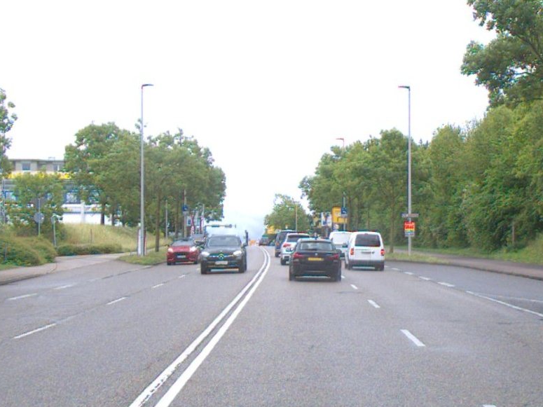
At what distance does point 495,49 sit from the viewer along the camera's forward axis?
2141 centimetres

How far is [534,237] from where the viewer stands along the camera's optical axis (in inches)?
2488

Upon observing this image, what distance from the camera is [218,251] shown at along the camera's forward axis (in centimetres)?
4927

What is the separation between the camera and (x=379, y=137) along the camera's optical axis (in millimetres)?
75545

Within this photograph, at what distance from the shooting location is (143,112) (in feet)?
229

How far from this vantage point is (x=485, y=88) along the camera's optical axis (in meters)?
22.0

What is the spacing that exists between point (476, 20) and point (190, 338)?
25.5ft

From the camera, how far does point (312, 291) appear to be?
3253 centimetres

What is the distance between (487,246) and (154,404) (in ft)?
199

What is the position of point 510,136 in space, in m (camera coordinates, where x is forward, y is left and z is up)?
(64.69, -13.77, 3.68)

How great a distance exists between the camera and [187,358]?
14.7 metres

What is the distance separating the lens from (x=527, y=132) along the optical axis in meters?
59.6

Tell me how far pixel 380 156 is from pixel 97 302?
46.2 metres

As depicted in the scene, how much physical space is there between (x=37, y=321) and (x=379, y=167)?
51639 millimetres

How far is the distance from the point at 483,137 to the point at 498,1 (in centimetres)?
5339

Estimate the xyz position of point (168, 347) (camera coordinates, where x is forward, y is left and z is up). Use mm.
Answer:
(16573, 1503, -1998)

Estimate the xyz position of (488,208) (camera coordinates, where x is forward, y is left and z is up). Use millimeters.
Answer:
(67824, -13110, -266)
